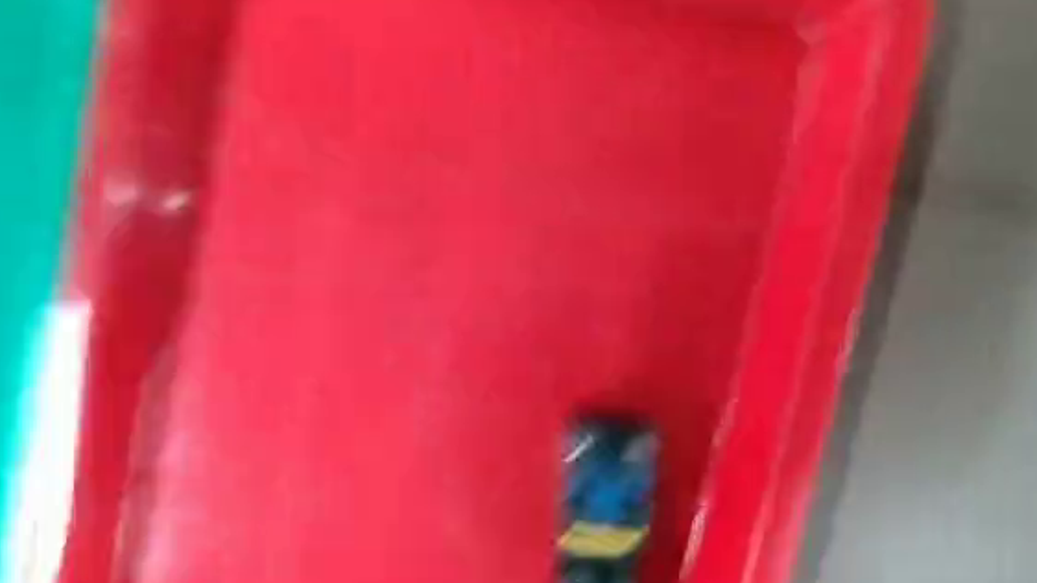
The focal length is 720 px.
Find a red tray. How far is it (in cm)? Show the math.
Pixel: (454, 176)
Opposite edges: (71, 273), (837, 380)
Apparent size = √((837 − 71)² + (380 − 273)²) = 773 px
Actual size ≈ 26.1 cm
Distance from the camera = focal length × actual size ÷ apparent size = 720 × 26.1 ÷ 773 = 24.3 cm
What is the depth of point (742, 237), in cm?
25.4
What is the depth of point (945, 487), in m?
0.258
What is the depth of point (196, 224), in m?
0.272
